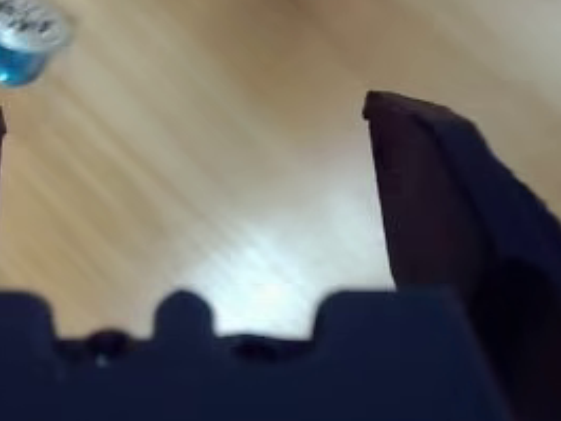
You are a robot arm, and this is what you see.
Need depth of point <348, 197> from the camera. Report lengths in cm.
The distance between the lens and point <348, 197> is 23.6 centimeters.
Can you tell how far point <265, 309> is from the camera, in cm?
Point <265, 309> is at a depth of 24.7 centimeters.
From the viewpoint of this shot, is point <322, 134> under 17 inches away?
yes
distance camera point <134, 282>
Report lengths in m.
In camera coordinates, point <134, 282> has a depth of 0.244 meters.
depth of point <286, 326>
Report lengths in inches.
In camera coordinates, point <286, 326> has a depth of 9.8 inches.
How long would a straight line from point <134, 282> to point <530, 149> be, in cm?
The distance separating point <134, 282> and point <530, 149> is roughly 15.1 centimeters.
